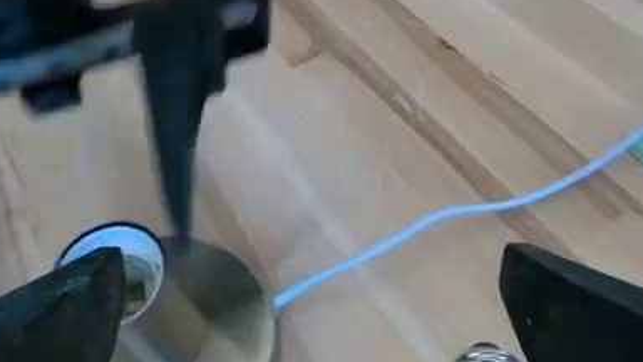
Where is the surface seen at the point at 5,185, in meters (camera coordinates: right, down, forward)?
(-0.184, 0.002, 0.299)

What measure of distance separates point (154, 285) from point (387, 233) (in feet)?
0.42

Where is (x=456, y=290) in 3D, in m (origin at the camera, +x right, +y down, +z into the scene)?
(0.060, 0.049, 0.251)

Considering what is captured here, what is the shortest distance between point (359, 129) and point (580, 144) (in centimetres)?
11.3

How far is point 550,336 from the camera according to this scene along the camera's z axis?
0.320 feet

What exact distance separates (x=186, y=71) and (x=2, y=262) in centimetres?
17.2

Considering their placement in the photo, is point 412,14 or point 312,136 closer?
point 312,136

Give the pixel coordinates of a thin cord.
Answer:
(436,218)

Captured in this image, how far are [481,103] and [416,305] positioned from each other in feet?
0.41

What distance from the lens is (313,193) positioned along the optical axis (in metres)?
0.28

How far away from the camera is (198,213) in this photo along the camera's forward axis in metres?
0.28

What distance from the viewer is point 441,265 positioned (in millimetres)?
259

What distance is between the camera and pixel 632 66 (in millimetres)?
320

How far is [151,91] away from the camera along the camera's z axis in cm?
17.7

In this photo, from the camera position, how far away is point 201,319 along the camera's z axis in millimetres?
233

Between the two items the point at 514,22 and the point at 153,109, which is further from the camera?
the point at 514,22

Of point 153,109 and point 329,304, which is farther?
point 329,304

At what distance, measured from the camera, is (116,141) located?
312mm
